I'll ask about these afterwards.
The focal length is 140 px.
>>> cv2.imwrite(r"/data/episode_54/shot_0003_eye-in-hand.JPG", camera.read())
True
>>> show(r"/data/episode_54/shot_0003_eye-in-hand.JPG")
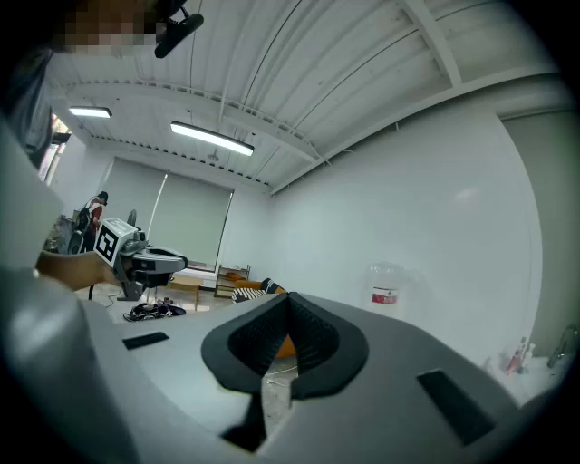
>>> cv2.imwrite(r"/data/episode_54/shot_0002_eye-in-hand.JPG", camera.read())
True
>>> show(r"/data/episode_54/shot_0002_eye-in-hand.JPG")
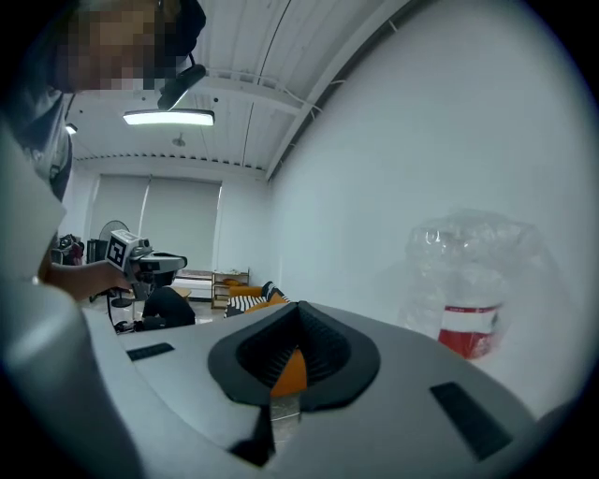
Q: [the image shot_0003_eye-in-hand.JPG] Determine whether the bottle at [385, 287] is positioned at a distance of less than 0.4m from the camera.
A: nope
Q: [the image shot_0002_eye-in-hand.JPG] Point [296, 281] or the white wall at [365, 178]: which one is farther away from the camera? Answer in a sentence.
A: Measured from the camera, the farther of point [296, 281] and the white wall at [365, 178] is point [296, 281].
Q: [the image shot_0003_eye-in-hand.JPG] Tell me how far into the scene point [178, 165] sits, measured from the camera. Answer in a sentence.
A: The range from the camera to point [178, 165] is 2.3m.
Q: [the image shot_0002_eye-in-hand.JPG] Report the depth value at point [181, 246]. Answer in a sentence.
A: Measured from the camera, point [181, 246] is 2.2m away.
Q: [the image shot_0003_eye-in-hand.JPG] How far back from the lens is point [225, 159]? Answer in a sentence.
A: The image puts point [225, 159] at a depth of 2.4m.
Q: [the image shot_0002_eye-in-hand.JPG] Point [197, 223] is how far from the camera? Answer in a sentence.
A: The z-distance from the camera to point [197, 223] is 2.4m.
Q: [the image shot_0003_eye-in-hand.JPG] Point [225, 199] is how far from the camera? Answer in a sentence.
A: Relative to the camera, point [225, 199] sits at a depth of 3.0m.
